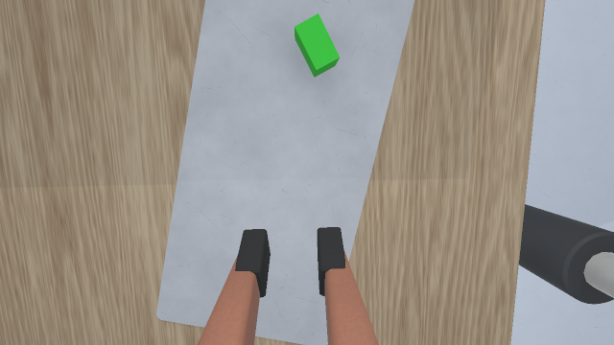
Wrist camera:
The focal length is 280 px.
pixel (x=137, y=256) vs the block at (x=316, y=45) farther: pixel (x=137, y=256)
3D distance between the block at (x=316, y=45) and pixel (x=428, y=172): 7.3 in
pixel (x=442, y=96) ↔ pixel (x=137, y=256) distance: 15.5 in
distance from camera to pixel (x=43, y=342): 13.2 in
lens-to-pixel (x=14, y=205) distance: 12.2 in
measured depth of pixel (x=244, y=91): 11.7 in
